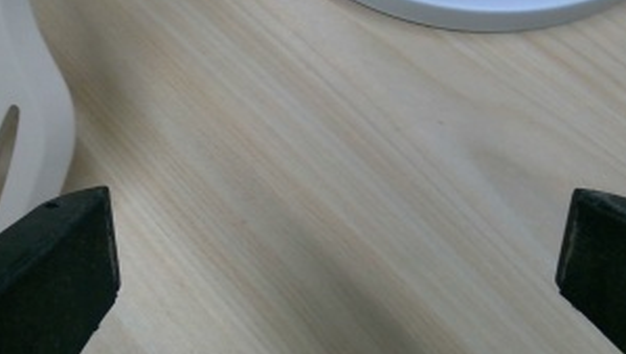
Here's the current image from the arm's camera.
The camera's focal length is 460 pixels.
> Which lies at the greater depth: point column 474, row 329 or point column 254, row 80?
point column 254, row 80
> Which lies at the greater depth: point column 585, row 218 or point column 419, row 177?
point column 419, row 177
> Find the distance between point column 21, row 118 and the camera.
approx. 5.5 inches
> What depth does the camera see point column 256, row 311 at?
approx. 6.1 inches
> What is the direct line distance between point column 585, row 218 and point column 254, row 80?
approx. 5.0 inches
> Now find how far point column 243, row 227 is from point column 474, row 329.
approx. 3.4 inches
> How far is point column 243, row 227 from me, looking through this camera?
approx. 6.4 inches
